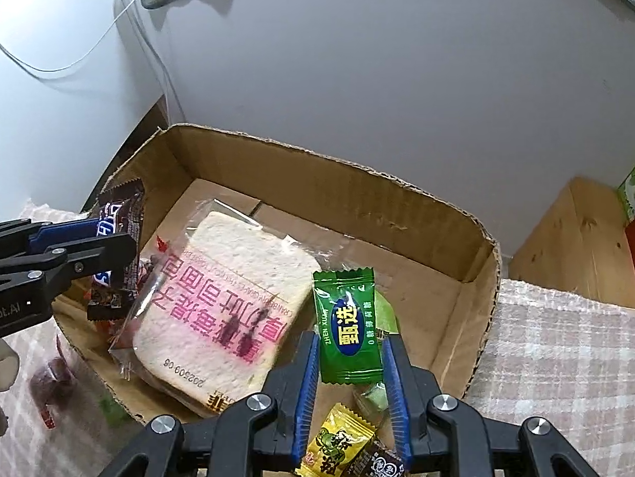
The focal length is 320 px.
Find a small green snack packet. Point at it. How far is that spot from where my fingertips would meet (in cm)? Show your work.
Where the fingertips would meet: pixel (349, 349), depth ≈ 12.9 cm
Small green snack packet: pixel (344, 295), depth ≈ 12.4 cm
Ahead = object depth - fingertip depth = 12.4 - 12.9 = -0.5 cm
Right of the fingertips ≈ -0.2 cm
Down from the fingertips ≈ -2.3 cm
Distance = √(ahead² + right² + down²) = √((-0.5)² + (-0.2)² + (-2.3)²) = 2.4 cm
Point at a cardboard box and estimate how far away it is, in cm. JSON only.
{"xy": [435, 258], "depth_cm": 19.3}
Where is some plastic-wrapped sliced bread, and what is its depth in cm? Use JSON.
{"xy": [216, 321], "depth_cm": 15.3}
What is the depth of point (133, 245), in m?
0.14
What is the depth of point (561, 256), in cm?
58.1
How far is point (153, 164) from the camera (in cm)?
21.0
